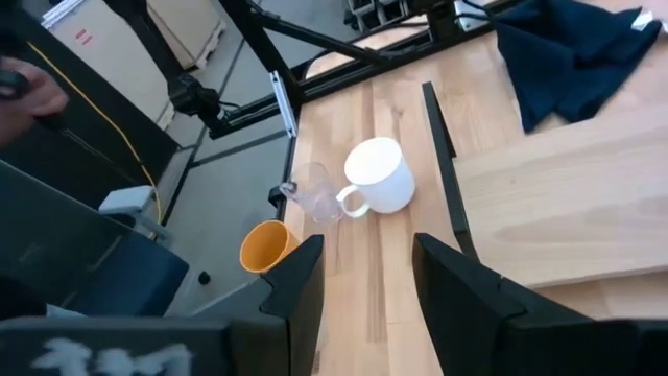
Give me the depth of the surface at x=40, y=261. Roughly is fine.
Approximately 125 cm.
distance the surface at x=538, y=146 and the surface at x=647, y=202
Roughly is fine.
Approximately 13 cm.
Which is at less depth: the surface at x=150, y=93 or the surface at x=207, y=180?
The surface at x=207, y=180.
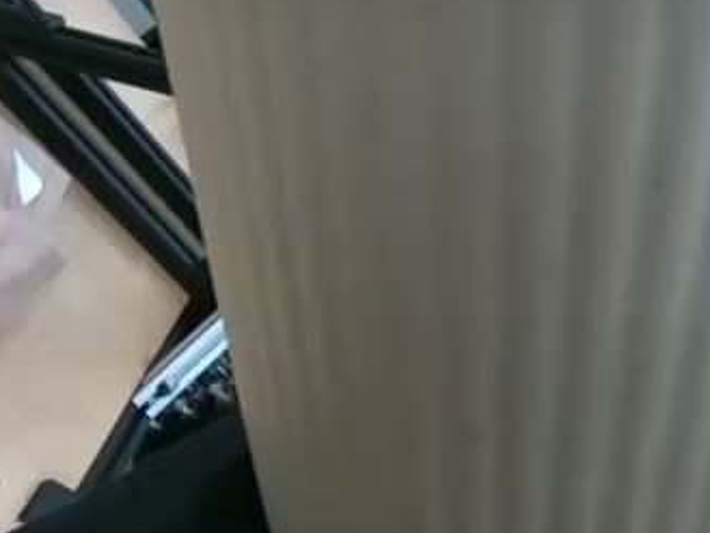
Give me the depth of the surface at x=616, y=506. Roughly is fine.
Approximately 6 cm.
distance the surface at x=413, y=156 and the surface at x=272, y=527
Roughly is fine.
Approximately 5 cm.
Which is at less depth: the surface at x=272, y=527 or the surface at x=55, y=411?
The surface at x=272, y=527.
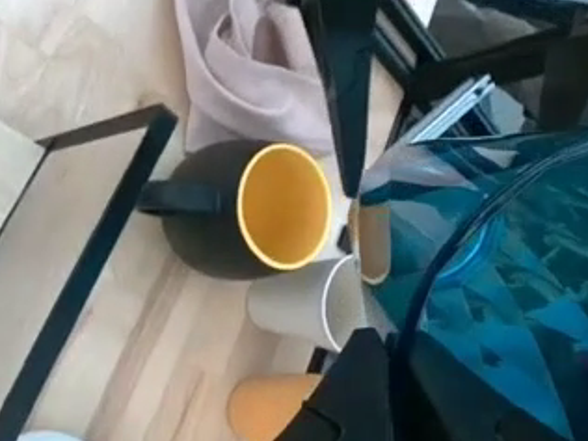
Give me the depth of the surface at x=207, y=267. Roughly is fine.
Approximately 44 cm.
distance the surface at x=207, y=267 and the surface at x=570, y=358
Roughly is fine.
Approximately 33 cm.
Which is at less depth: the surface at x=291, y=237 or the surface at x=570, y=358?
The surface at x=570, y=358.
